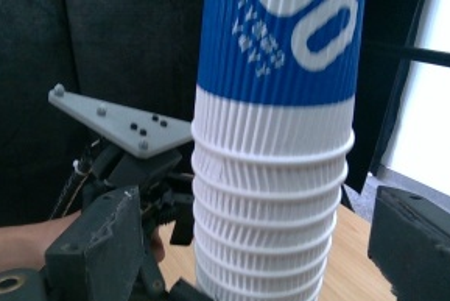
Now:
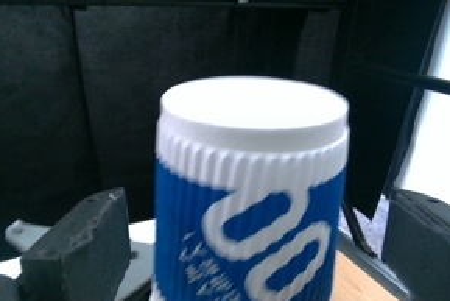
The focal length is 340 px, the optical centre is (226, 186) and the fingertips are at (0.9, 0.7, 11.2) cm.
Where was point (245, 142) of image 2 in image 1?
out of view
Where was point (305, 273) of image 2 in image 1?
[338, 42]
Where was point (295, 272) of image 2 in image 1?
[330, 35]
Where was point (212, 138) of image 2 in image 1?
out of view
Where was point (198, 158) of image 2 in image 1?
out of view
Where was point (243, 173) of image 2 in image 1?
out of view
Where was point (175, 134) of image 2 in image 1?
out of view
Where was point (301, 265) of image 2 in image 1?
[335, 30]
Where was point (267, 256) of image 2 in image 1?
[309, 11]
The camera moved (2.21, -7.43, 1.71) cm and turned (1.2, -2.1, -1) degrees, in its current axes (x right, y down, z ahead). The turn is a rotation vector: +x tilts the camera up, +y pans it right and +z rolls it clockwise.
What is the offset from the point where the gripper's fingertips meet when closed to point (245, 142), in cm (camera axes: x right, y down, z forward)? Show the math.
Match in image 1: out of view, so can't triangulate
Estimated depth ≈ 9.4 cm
Right of the camera = (x − centre x) × depth / focal length = (245 − 226) × 9.4 / 340 = 0.5 cm
Down from the camera = (y − centre y) × depth / focal length = (142 − 186) × 9.4 / 340 = -1.2 cm
Offset = (right, down, depth) − fingertips = (0.5, -1.2, 9.4) − (0.9, 0.7, 11.2) = (-0.4, -1.9, -1.8) cm
Would closing now pinch that exact spot? no
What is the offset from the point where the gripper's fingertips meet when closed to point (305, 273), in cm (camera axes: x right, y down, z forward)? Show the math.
Match in image 1: (338, 42)
Lens distortion: small
Corrected for the turn = (338, 42) rotated by (-1.2, 2.1, 1) degrees = (353, 51)
Shift in y = 51 − 273 = -222 px
Pixels from centre = 51 − 186 = -135 px
Depth = (focal length × move down − pixels from centre × move ahead) / shift = (340 × (-7.43) − (-135) × 1.71) / (-222) = (-2526.2 − (-230.85)) / (-222) = -2295.35 / (-222) = 10.3 cm
Right of the camera = (x − centre x) × depth / focal length = (305 − 226) × 10.3 / 340 = 2.4 cm
Down from the camera = (y − centre y) × depth / focal length = (273 − 186) × 10.3 / 340 = 2.6 cm
Offset = (right, down, depth) − fingertips = (2.4, 2.6, 10.3) − (0.9, 0.7, 11.2) = (1.5, 1.9, -0.9) cm
Would closing now pinch that exact spot? maybe
